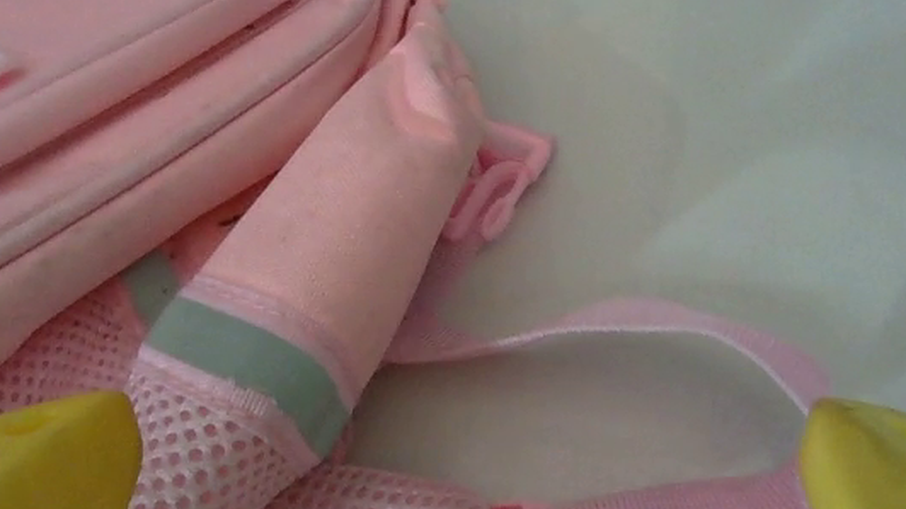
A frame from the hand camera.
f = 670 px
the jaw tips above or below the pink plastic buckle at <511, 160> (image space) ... below
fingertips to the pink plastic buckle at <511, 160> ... 11 cm
